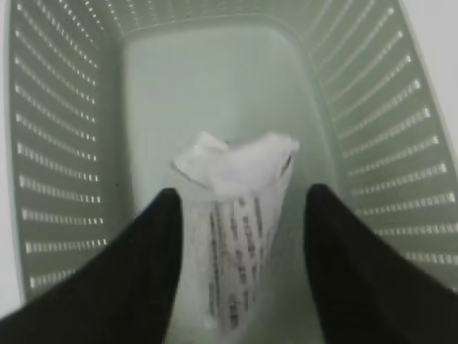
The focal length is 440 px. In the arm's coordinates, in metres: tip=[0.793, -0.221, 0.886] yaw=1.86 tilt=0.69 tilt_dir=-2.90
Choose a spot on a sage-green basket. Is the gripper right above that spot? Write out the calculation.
Sage-green basket: at (71, 65)
Where the gripper would land: (233, 233)
Gap right in the image: about -0.072 m
Gap up in the image: about 0.070 m
Image right, in the arm's axes = (cos(yaw), sin(yaw)) = (cos(1.86), sin(1.86)) = (-0.285, 0.958)
Image up, in the arm's axes = (-sin(yaw), cos(yaw)) = (-0.958, -0.285)
Move = gap right * image right + gap up * image up = -0.072 * (-0.285, 0.958) + 0.070 * (-0.958, -0.285) = (-0.047, -0.089) m
Goal = tip + move = (0.793, -0.221) + (-0.047, -0.089) = (0.746, -0.310) m
Distance to move = sqrt((-0.047)^2 + (-0.089)^2) = 0.101 m
Lined up (within 0.02 m)? 0.101 >= 0.02, so no
